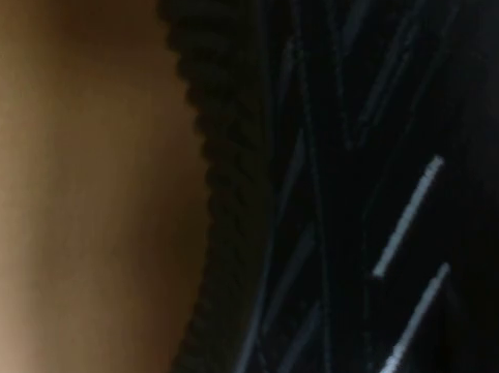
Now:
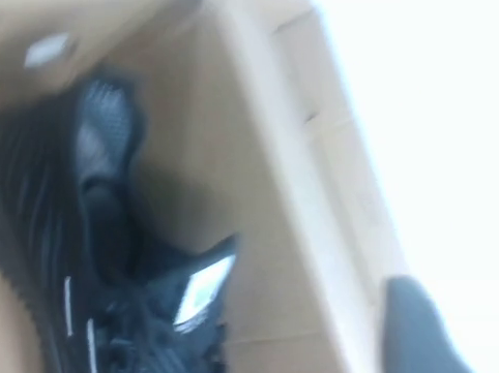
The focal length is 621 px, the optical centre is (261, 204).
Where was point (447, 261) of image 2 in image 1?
out of view
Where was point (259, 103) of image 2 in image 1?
out of view
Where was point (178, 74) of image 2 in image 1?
out of view
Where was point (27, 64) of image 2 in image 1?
out of view
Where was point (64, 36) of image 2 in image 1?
out of view
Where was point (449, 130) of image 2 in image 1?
out of view
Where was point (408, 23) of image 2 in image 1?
out of view
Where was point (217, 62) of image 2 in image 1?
out of view
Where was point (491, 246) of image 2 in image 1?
out of view
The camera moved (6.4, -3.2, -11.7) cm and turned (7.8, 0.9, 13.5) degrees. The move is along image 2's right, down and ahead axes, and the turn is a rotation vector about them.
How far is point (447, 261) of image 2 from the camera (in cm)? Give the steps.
In image 1: out of view, so can't triangulate
Depth: about 48.7 cm
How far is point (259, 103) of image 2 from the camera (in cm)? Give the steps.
In image 1: out of view, so can't triangulate
Depth: about 30.0 cm
